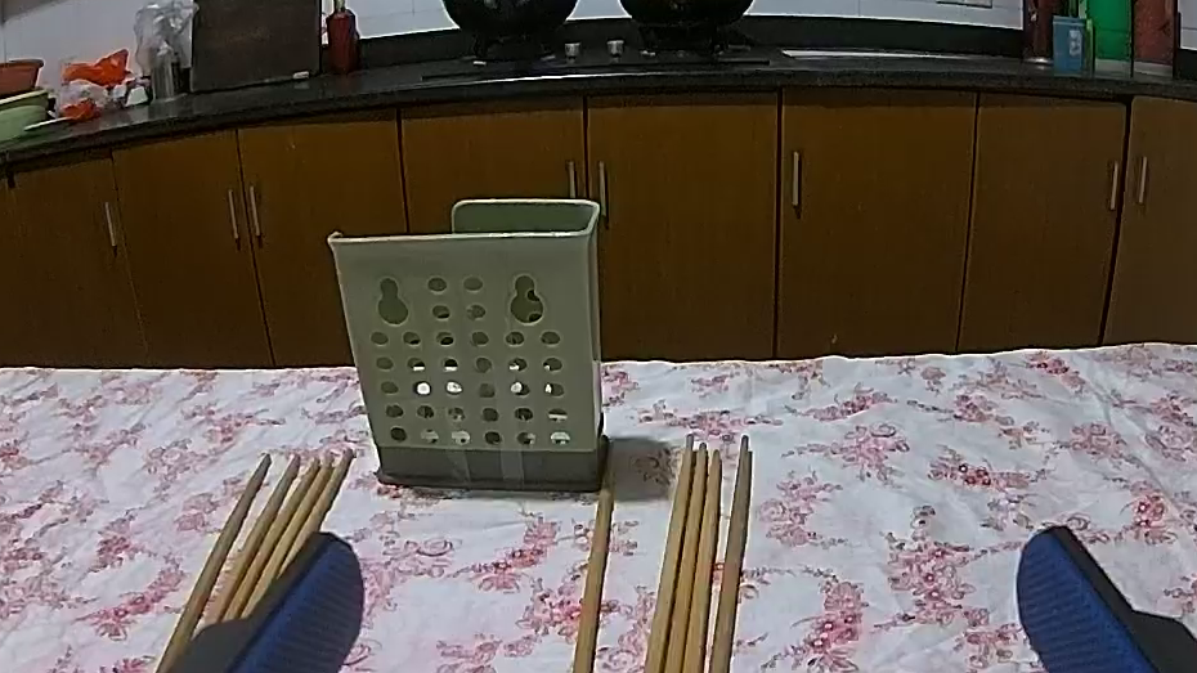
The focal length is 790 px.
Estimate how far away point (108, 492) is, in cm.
38.3
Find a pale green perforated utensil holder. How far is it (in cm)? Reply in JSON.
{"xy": [475, 345], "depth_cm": 38.5}
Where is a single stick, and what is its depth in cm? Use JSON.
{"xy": [584, 664], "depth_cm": 29.4}
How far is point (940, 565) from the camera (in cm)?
34.9
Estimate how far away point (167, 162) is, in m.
1.460
